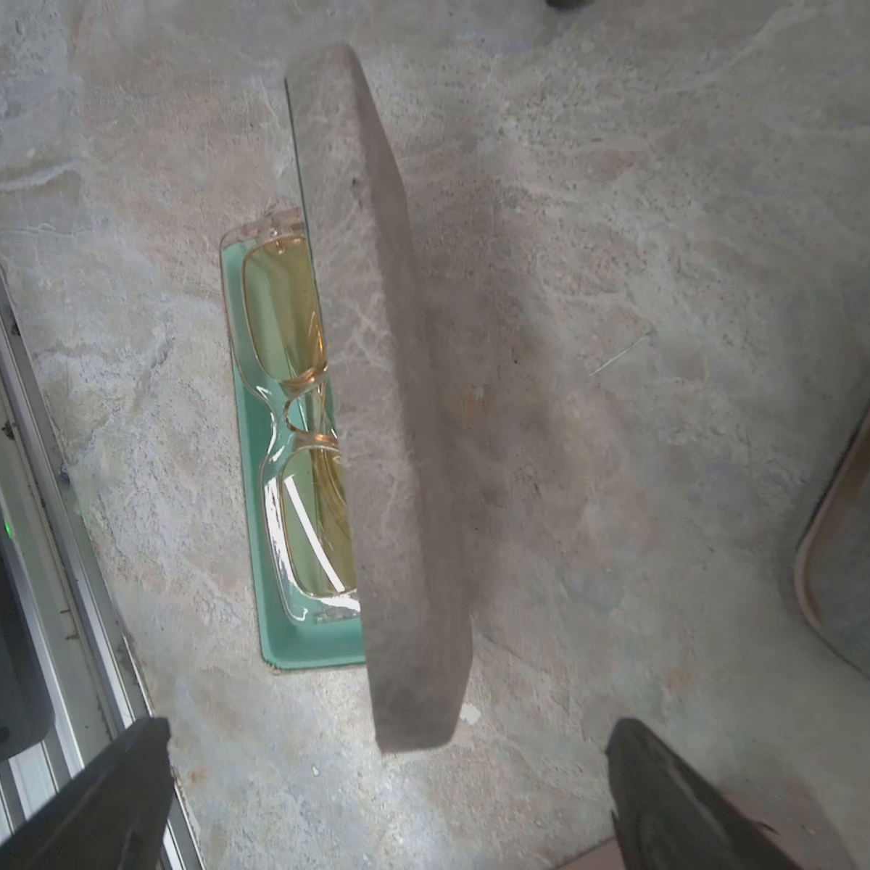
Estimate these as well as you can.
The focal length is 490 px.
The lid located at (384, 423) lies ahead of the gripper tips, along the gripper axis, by 4.1 cm.
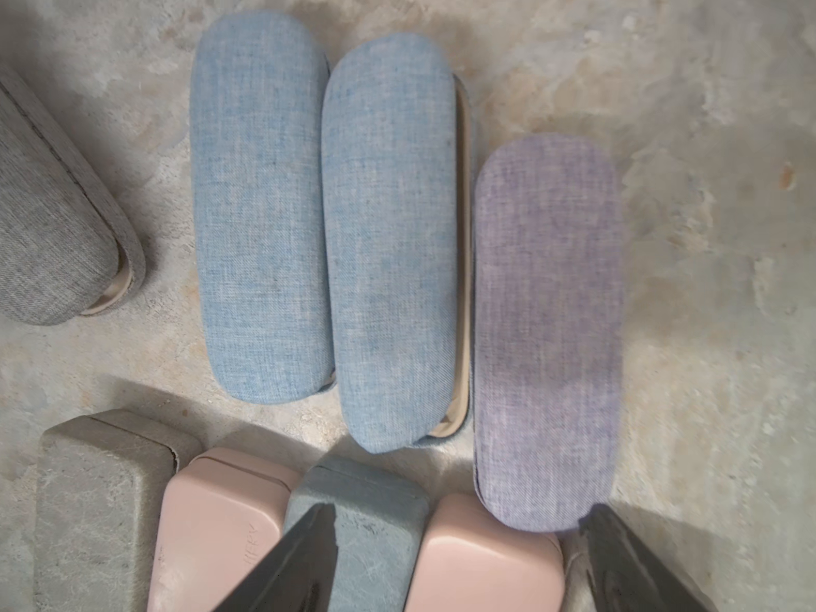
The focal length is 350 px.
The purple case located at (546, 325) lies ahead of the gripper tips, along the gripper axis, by 6.1 cm.
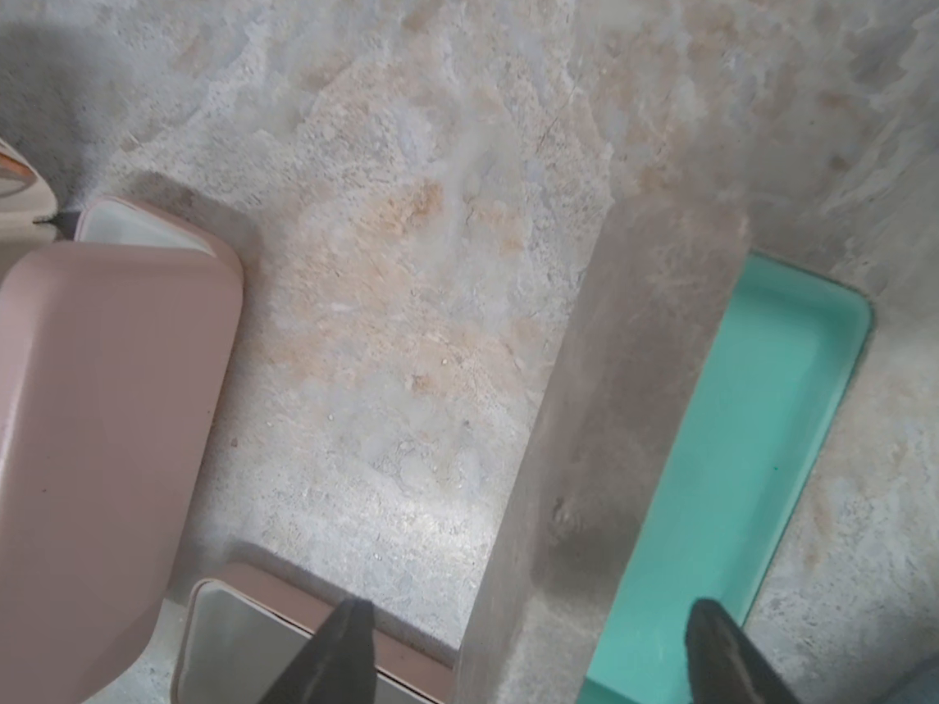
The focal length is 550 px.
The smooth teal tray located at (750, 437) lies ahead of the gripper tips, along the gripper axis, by 7.2 cm.
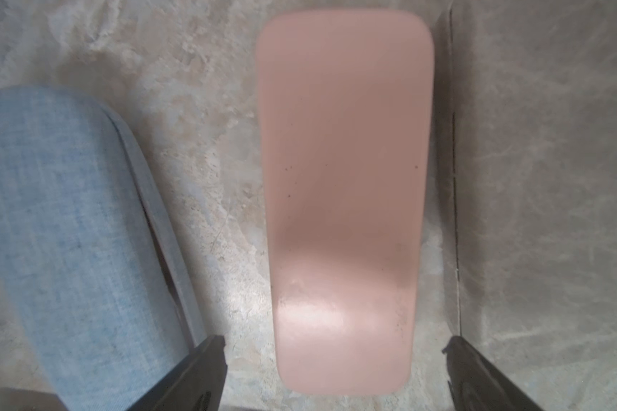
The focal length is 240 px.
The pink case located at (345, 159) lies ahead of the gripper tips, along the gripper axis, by 3.4 cm.
